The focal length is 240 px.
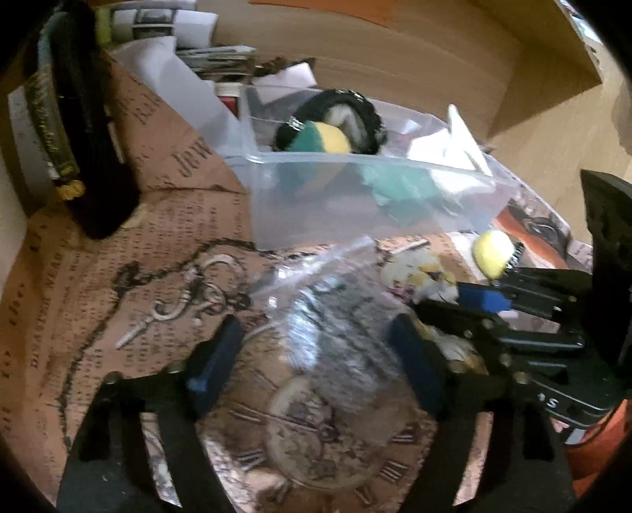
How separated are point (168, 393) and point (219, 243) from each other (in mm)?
120

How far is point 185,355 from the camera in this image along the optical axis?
0.106 meters

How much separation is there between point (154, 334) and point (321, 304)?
101 mm

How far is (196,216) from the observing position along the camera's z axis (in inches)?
6.95

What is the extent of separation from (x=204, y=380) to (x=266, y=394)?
44 mm

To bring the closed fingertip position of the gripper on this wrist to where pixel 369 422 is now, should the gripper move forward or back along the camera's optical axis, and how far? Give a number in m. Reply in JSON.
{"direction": "back", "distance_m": 0.034}

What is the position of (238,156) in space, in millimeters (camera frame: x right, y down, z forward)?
(-80, -102, 228)

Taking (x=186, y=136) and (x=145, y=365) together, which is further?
(x=186, y=136)

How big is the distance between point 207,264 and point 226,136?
0.152 meters

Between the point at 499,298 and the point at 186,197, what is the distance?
252 mm

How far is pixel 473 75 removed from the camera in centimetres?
29.5

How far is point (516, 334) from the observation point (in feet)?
0.290

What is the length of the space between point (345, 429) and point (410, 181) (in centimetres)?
14.7

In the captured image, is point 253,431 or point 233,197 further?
point 233,197

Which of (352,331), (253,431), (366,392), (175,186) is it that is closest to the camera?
(253,431)

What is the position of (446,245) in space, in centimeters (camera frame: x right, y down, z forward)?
(12.1, -0.9, 20.1)

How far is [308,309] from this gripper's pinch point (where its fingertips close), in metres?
0.011

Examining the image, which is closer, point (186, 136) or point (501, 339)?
point (501, 339)

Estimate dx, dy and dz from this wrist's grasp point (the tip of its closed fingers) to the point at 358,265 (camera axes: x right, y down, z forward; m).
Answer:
(0.030, -0.027, 0.037)

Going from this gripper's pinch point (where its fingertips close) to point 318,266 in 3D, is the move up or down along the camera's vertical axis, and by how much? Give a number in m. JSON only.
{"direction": "up", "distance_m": 0.027}

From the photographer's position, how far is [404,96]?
1.107 feet

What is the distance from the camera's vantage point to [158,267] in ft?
0.458

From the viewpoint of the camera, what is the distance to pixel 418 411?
10.1cm

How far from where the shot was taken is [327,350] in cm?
12.4

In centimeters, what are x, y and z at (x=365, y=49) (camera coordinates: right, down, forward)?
(7.7, -31.4, 26.6)

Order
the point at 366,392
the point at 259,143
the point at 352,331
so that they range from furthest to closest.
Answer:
the point at 259,143
the point at 352,331
the point at 366,392

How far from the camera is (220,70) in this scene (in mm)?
175
